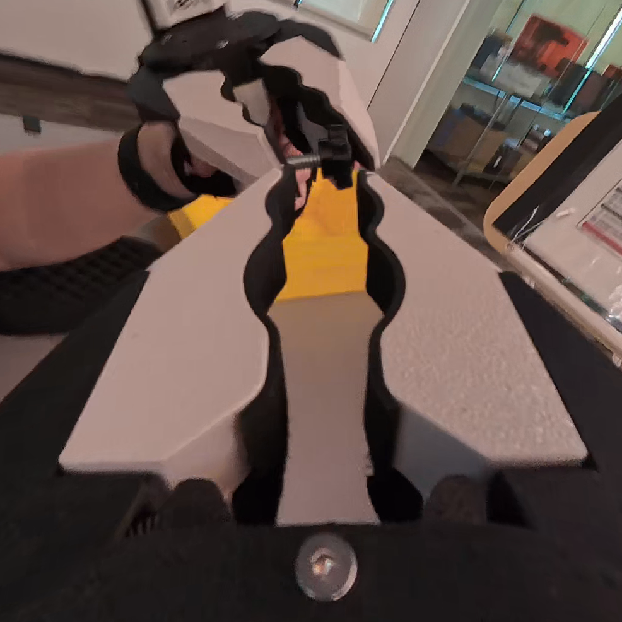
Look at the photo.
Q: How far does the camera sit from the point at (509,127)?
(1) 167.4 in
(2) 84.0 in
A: (1)
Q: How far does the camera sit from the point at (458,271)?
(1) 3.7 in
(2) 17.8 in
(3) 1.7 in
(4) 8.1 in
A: (1)
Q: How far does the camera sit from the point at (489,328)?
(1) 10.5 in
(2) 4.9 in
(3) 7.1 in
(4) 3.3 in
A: (4)
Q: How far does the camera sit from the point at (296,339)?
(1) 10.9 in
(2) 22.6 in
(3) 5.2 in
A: (2)
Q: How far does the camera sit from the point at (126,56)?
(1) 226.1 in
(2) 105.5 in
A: (2)
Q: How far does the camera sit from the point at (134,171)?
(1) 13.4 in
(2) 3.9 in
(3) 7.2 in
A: (1)
